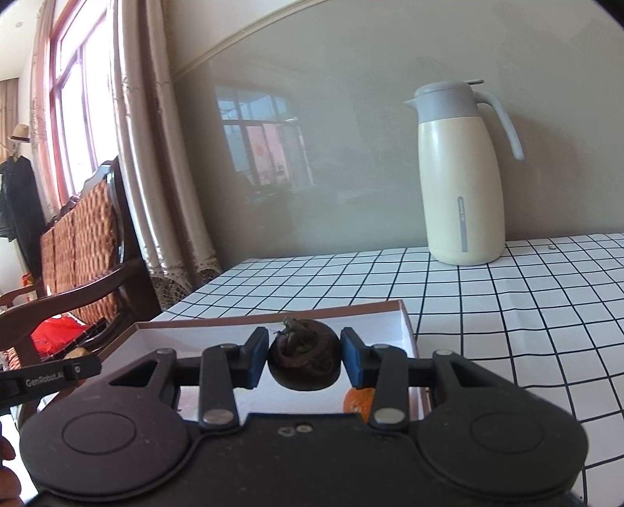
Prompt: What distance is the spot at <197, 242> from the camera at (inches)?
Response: 26.2in

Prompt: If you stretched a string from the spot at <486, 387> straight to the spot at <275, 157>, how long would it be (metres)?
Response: 0.594m

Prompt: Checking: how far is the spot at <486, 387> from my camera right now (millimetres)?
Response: 60mm

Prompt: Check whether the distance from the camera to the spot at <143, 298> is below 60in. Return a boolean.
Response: True

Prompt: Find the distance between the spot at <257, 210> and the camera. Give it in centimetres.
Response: 65.0cm

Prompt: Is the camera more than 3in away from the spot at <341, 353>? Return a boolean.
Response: True

